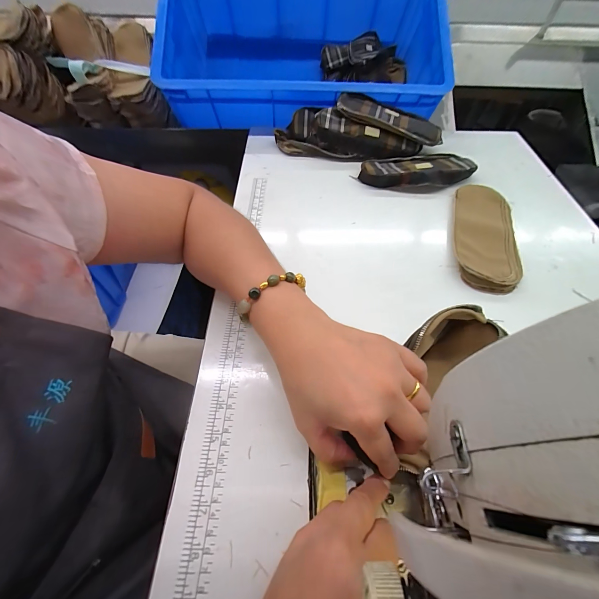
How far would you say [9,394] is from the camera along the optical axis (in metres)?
0.186

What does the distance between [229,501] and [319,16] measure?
3.231 ft

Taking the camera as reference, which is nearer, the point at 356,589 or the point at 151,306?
the point at 356,589

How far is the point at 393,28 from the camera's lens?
0.673m

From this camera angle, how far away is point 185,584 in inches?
7.48

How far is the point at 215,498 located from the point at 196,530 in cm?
2.3

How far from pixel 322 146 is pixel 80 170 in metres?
0.370

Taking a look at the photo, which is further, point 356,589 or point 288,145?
point 288,145

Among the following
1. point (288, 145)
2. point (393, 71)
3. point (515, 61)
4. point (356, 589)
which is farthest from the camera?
point (515, 61)

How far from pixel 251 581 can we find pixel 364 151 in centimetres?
54.7

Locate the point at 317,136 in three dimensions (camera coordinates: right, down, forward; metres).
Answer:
(0.030, -0.279, 0.462)

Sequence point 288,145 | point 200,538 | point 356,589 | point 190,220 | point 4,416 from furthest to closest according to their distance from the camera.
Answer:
1. point 288,145
2. point 190,220
3. point 200,538
4. point 4,416
5. point 356,589

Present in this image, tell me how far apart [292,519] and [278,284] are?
18.6 centimetres

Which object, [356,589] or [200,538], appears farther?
[200,538]

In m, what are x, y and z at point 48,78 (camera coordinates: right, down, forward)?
(-0.442, -0.388, 0.477)

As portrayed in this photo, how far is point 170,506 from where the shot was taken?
21.3cm

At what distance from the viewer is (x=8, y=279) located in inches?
7.24

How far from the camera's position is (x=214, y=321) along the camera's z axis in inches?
12.18

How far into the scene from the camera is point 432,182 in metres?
0.421

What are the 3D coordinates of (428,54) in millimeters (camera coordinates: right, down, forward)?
(249, -474, 523)

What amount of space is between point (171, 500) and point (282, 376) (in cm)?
13.4

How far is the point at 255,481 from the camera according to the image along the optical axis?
22.4cm

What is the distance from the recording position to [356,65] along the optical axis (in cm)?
59.0
